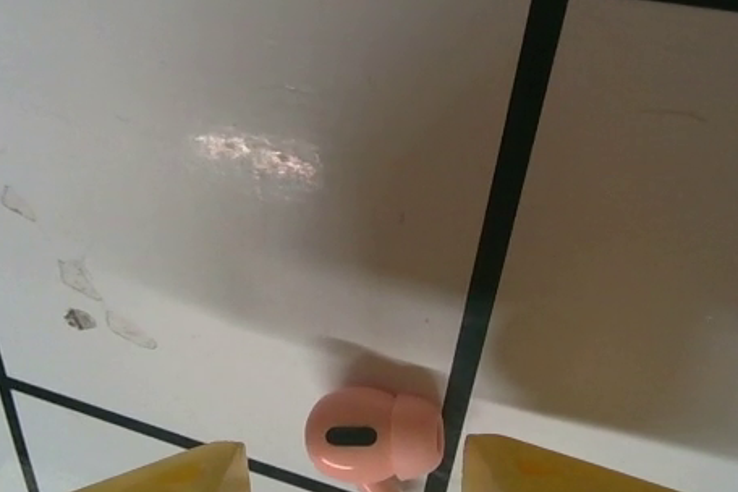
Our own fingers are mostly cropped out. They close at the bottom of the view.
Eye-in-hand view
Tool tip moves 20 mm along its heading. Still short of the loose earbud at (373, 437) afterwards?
No

